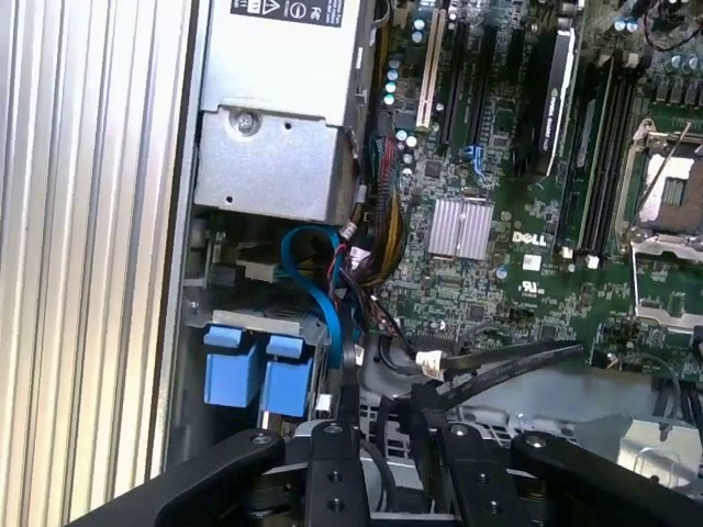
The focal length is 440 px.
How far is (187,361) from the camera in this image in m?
0.224

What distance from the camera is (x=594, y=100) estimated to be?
305mm

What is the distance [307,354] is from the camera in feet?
0.721

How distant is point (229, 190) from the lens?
0.652 ft

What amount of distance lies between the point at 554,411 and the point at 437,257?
16.4cm

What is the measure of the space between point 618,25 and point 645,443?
282mm

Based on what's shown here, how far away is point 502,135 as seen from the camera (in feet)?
1.069

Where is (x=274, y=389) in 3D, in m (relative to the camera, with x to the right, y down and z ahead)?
(-0.039, 0.060, 0.215)

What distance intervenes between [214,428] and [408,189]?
0.221 meters

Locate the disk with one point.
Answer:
[288, 388]

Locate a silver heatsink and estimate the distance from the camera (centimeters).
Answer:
(461,230), 32.7 centimeters

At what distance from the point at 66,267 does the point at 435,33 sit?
362mm

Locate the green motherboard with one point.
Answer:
(494, 298)

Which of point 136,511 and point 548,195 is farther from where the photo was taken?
point 548,195

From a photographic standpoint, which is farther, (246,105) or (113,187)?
(113,187)

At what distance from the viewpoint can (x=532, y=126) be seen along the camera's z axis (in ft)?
0.900

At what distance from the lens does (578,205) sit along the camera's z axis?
0.304 meters

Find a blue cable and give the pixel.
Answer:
(323,303)

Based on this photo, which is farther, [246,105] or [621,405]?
[621,405]

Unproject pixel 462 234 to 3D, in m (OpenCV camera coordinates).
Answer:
(0.084, -0.025, 0.328)

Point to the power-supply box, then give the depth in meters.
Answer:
(280, 132), 0.196 meters

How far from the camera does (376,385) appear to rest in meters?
0.363
